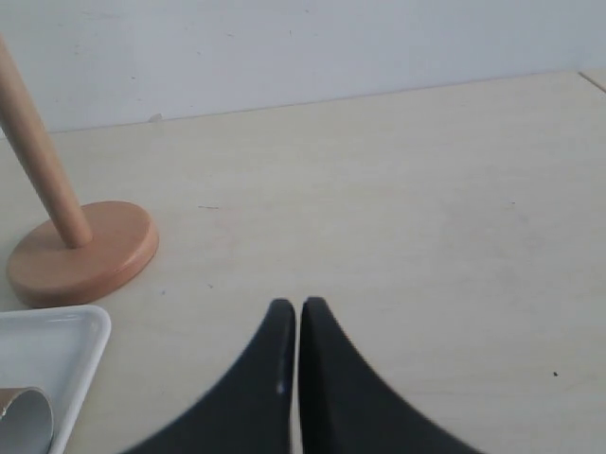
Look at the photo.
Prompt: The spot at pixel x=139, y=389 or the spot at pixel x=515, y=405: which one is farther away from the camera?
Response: The farther one is the spot at pixel x=139, y=389.

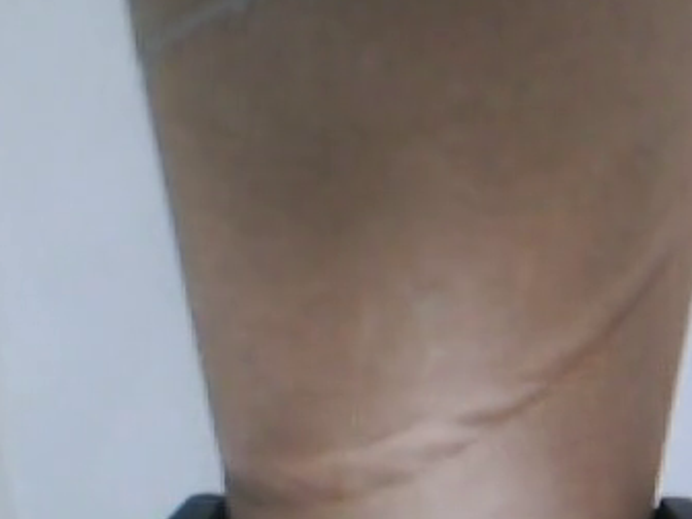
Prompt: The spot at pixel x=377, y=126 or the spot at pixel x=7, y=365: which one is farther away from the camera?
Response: The farther one is the spot at pixel x=7, y=365.

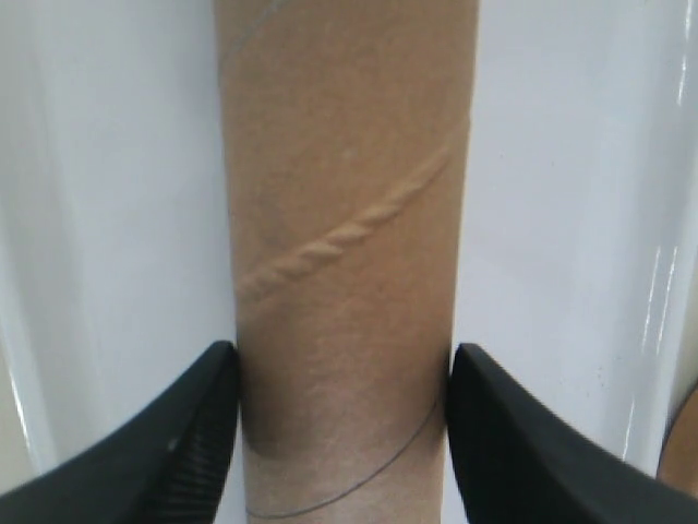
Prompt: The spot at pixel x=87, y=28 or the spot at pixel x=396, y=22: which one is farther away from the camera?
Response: The farther one is the spot at pixel x=87, y=28.

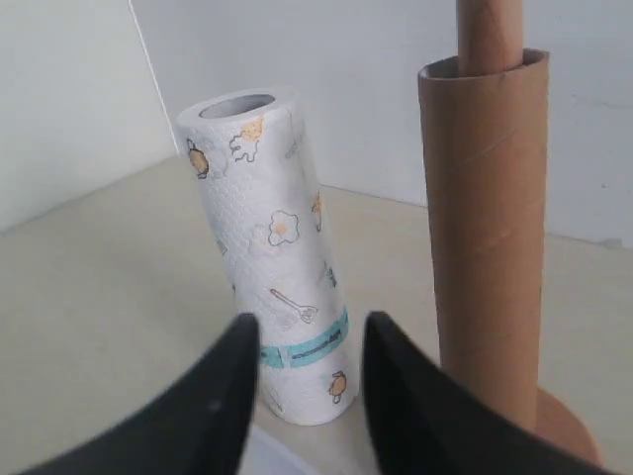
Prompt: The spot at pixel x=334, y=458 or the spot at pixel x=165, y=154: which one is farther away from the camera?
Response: The farther one is the spot at pixel x=165, y=154.

